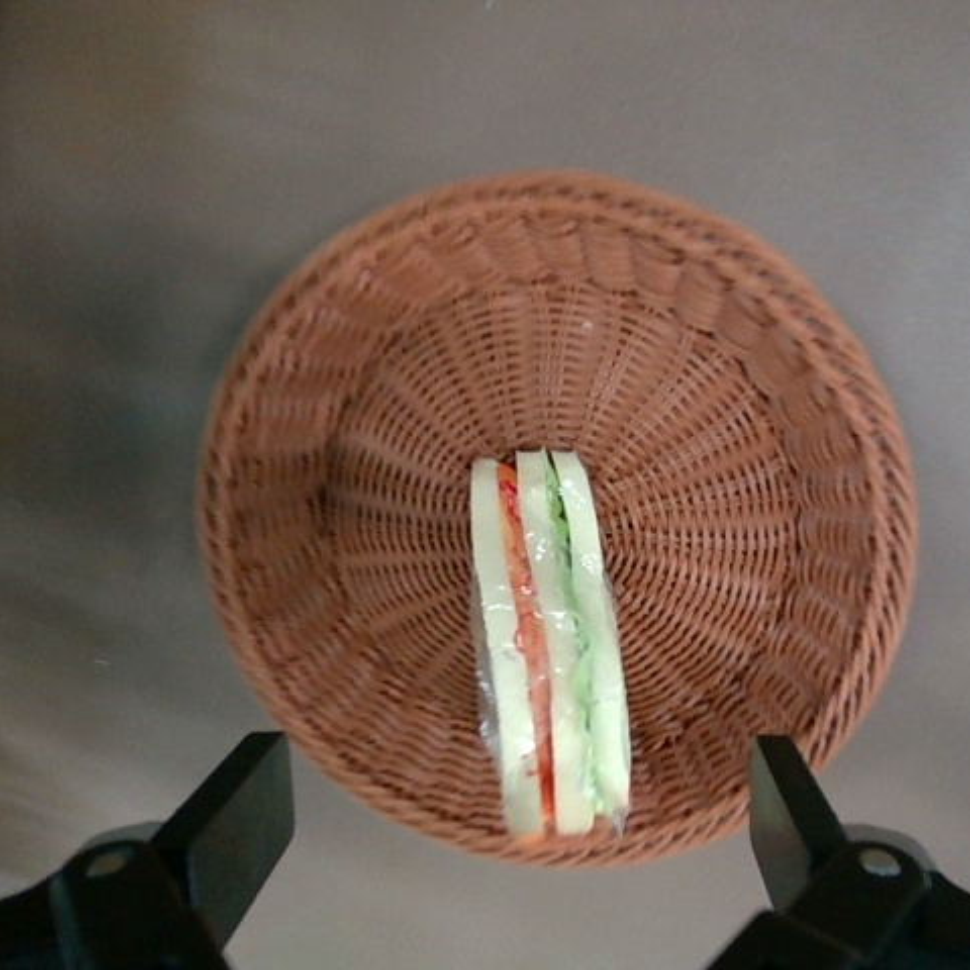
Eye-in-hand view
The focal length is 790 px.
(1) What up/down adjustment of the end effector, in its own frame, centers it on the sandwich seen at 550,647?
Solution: Down: 0.024 metres
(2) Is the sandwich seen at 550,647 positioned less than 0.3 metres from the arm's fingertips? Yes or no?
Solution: Yes
